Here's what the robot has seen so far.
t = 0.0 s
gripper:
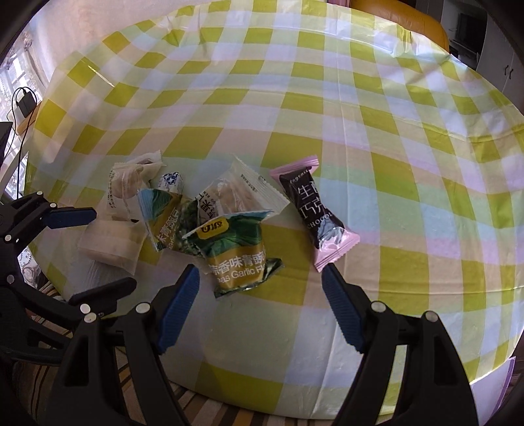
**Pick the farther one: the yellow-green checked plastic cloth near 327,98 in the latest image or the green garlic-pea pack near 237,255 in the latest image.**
The yellow-green checked plastic cloth is further.

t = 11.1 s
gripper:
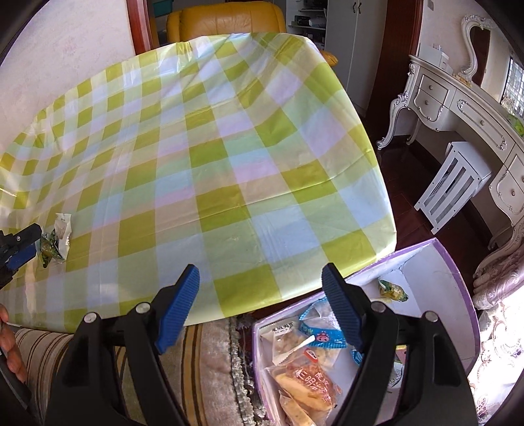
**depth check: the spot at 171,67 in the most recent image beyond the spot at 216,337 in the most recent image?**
Yes

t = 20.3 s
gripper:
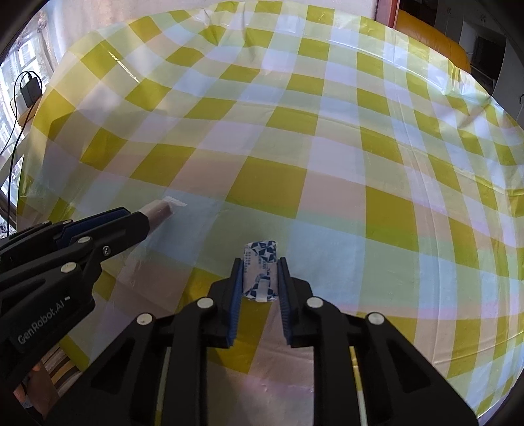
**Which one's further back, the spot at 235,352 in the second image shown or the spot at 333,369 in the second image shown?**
The spot at 333,369 in the second image shown.

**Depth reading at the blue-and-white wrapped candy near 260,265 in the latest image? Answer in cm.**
That's 11.5 cm.

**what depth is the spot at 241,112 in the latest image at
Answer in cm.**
About 23.1 cm from the camera.

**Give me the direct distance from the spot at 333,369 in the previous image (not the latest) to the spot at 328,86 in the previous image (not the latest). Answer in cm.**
Approximately 41.1 cm.

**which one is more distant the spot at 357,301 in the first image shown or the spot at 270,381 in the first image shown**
It would be the spot at 270,381 in the first image shown.

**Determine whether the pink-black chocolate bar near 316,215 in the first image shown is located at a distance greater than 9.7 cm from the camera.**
Yes

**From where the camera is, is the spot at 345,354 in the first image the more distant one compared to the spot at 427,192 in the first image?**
No

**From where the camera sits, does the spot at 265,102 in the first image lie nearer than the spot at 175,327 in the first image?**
No

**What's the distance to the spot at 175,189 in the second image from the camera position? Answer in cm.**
Depth: 25.1 cm.

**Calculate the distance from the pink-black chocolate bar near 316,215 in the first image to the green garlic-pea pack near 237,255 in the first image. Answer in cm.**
It's about 5.7 cm.

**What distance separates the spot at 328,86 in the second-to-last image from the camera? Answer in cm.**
Approximately 22.8 cm.

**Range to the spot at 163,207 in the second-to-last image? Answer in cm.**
The spot at 163,207 in the second-to-last image sits about 23.4 cm away.

